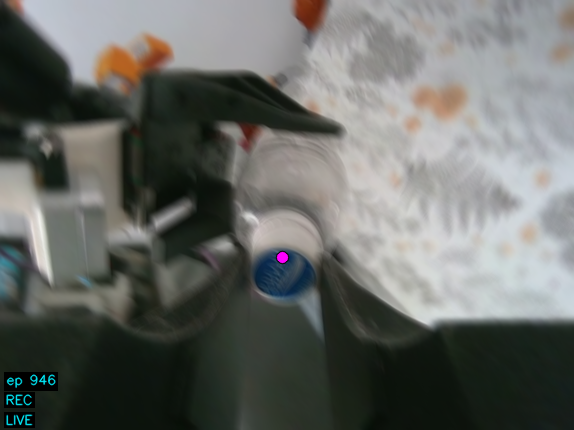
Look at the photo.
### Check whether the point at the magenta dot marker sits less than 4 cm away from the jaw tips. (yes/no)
Yes

